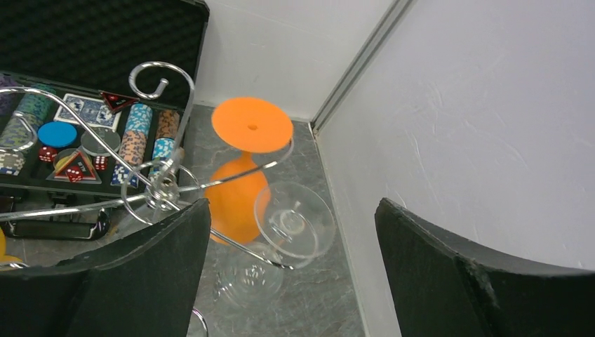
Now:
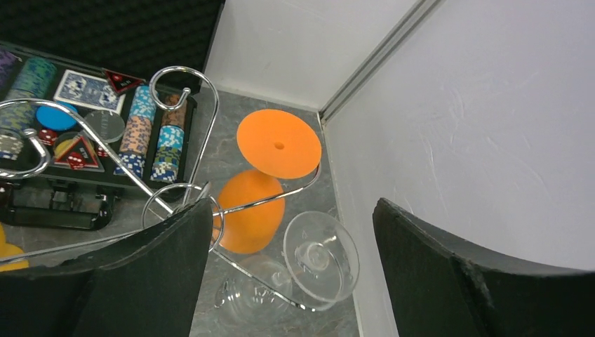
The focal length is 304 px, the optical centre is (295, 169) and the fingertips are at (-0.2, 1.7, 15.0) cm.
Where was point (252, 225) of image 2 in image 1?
[238, 212]
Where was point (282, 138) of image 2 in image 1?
[255, 121]
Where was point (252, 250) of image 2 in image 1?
[244, 240]
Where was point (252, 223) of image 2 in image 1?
[238, 210]
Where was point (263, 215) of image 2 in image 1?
[247, 201]
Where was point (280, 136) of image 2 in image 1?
[253, 119]
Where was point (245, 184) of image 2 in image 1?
[226, 169]
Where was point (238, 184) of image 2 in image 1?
[221, 172]
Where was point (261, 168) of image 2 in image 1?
[236, 146]
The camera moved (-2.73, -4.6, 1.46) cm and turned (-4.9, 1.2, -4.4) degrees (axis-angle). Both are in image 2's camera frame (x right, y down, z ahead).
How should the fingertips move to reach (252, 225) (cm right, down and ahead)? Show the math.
In image 1: (238, 212)
Lens distortion: small
Corrected for the turn = (238, 212) rotated by (4.9, -1.2, 4.4) degrees = (230, 181)
Parallax in y = 181 - 225 = -44 px
Pixels from centre = 181 - 169 = 12 px
Depth = (focal length * move down - pixels from centre * move ahead) / parallax = (304 * (-4.6) - 12 * 1.46) / (-44) = (-1398.4 - 17.52) / (-44) = -1415.92 / (-44) = 32.2 cm
Right of the camera = (x - centre x) * depth / focal length = (252 - 295) * 32.2 / 304 = -4.6 cm
Down from the camera = (y - centre y) * depth / focal length = (225 - 169) * 32.2 / 304 = 5.9 cm
Offset = (right, down, depth) - fingertips = (-4.6, 5.9, 32.2) - (-0.2, 1.7, 15.0) = (-4.4, 4.2, 17.2) cm
Between the fingers? no
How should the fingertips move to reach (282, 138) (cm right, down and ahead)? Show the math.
In image 1: (255, 121)
Lens distortion: small
Corrected for the turn = (255, 121) rotated by (4.9, -1.2, 4.4) degrees = (253, 91)
Parallax in y = 91 - 138 = -47 px
Pixels from centre = 91 - 169 = -78 px
Depth = (focal length * move down - pixels from centre * move ahead) / parallax = (304 * (-4.6) - (-78) * 1.46) / (-47) = (-1398.4 - (-113.88)) / (-47) = -1284.52 / (-47) = 27.3 cm
Right of the camera = (x - centre x) * depth / focal length = (282 - 295) * 27.3 / 304 = -1.2 cm
Down from the camera = (y - centre y) * depth / focal length = (138 - 169) * 27.3 / 304 = -2.8 cm
Offset = (right, down, depth) - fingertips = (-1.2, -2.8, 27.3) - (-0.2, 1.7, 15.0) = (-1.0, -4.5, 12.3) cm
Between the fingers? no
